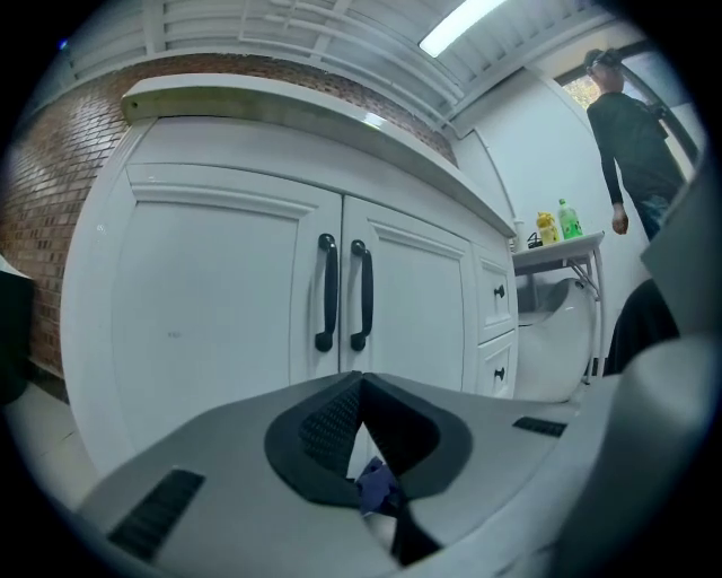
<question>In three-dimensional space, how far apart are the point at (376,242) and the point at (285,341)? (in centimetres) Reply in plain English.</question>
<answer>The straight-line distance between the point at (376,242) and the point at (285,341) is 16.4 cm.</answer>
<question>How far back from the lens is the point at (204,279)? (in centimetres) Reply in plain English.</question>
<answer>The estimated depth of the point at (204,279) from the camera is 13.0 cm.</answer>
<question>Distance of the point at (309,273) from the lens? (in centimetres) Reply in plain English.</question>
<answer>Seen from the camera, the point at (309,273) lies at a depth of 18.0 cm.</answer>
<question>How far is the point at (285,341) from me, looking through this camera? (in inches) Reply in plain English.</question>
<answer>The point at (285,341) appears at a camera distance of 6.4 in.</answer>
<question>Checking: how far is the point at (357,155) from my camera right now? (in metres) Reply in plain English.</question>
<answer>The distance from the camera to the point at (357,155) is 0.225 m.</answer>
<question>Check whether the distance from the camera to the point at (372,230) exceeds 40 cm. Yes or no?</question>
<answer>no</answer>
